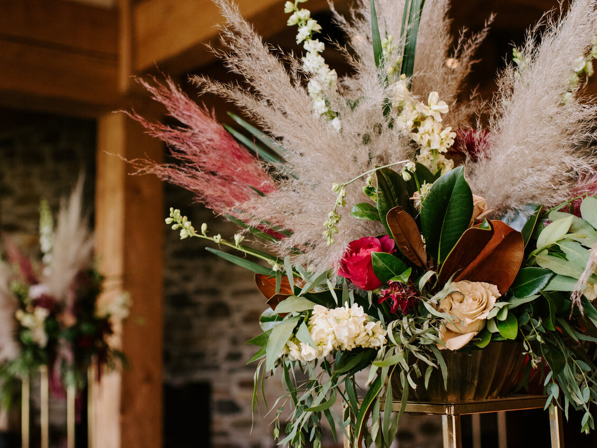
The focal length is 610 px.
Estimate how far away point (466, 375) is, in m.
0.86
